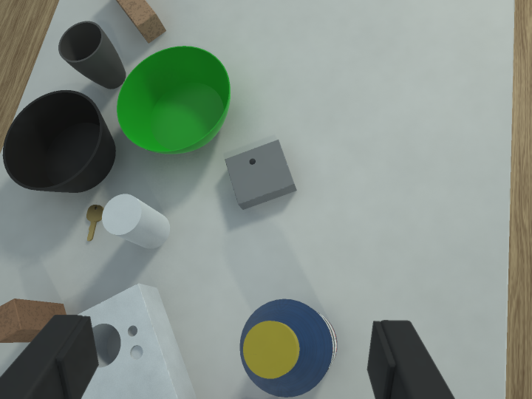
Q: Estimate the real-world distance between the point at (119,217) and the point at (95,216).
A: 0.097m
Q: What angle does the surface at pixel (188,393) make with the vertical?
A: 0°
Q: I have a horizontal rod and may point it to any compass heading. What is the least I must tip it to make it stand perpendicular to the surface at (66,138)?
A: 90°
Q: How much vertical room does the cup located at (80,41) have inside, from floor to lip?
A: 0.070m
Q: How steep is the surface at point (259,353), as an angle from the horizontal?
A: 0°
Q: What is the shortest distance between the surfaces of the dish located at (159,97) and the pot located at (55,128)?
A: 0.016m
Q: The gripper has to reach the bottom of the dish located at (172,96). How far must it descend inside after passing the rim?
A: 0.043m
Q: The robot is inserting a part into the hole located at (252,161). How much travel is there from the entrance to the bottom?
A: 0.007m
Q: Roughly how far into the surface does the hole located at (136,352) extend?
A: 0.004m
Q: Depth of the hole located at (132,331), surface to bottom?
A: 0.009m
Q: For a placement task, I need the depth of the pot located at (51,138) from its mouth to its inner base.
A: 0.048m
